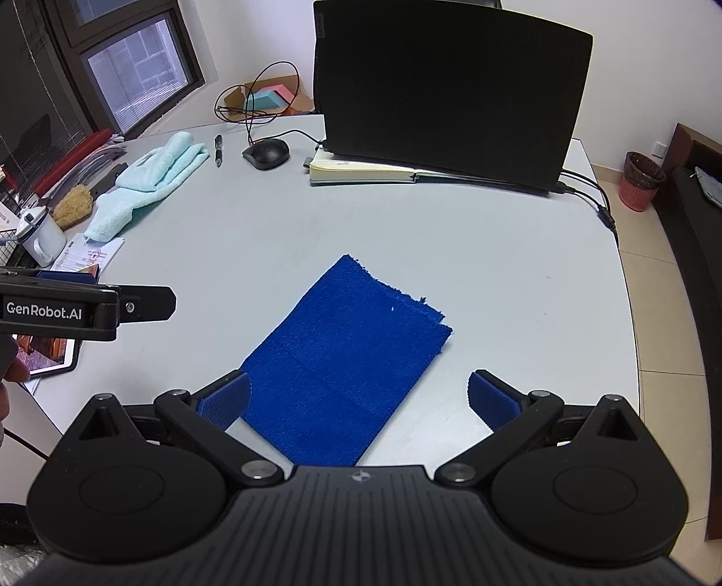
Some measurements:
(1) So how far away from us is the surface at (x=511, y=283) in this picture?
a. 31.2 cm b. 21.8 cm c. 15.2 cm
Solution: a.
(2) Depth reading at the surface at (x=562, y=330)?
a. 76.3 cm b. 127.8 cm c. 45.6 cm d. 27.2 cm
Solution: d.
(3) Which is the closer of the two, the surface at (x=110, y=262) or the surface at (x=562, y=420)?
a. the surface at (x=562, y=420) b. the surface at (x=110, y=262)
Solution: a.
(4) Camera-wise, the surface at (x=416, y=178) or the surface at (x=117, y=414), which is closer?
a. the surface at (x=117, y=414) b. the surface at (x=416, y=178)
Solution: a.
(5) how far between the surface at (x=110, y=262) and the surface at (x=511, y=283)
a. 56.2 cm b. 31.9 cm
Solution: a.
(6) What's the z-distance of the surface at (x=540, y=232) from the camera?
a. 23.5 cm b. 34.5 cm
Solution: b.
